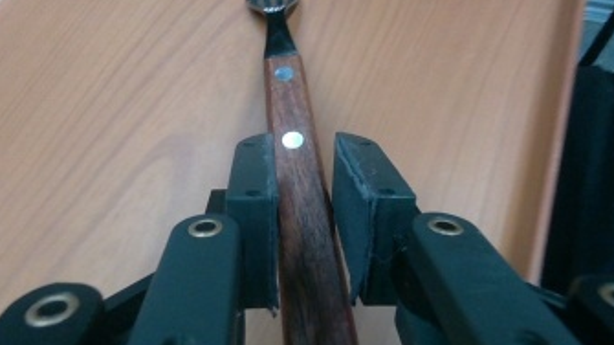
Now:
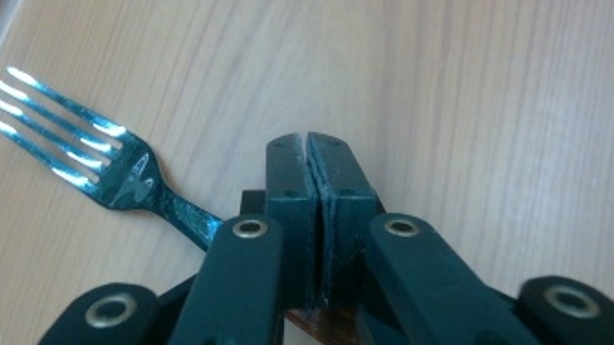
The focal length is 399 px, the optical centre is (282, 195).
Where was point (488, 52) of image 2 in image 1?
[325, 103]
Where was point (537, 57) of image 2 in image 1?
[356, 113]
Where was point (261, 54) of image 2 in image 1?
[167, 77]
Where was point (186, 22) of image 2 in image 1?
[119, 44]
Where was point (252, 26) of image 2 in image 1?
[167, 56]
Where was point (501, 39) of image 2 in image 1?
[336, 96]
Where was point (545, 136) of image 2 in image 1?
hidden
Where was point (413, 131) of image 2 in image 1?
hidden
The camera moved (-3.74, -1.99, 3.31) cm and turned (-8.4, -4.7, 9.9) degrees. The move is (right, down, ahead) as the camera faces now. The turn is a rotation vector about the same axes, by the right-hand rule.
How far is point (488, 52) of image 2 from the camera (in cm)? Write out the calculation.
Same point in image 1: (325, 103)
Lens distortion: small
With the camera's turn undone = (325, 103) rotated by (8.4, 4.7, -9.9) degrees = (338, 28)
Parallax in x = 338 - 488 = -150 px
Pixels from centre = 338 - 282 = 56 px
Depth = (focal length * move right - pixels from centre * move ahead) / parallax = (399 * (-3.74) - 56 * 3.31) / (-150) = (-1492.26 - 185.36) / (-150) = -1677.62 / (-150) = 11.2 cm
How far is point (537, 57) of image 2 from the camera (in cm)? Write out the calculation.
Same point in image 1: (356, 113)
Lens distortion: small
With the camera's turn undone = (356, 113) rotated by (8.4, 4.7, -9.9) degrees = (373, 32)
Parallax in x = 373 - 537 = -164 px
Pixels from centre = 373 - 282 = 91 px
Depth = (focal length * move right - pixels from centre * move ahead) / parallax = (399 * (-3.74) - 91 * 3.31) / (-164) = (-1492.26 - 301.21) / (-164) = -1793.47 / (-164) = 10.9 cm
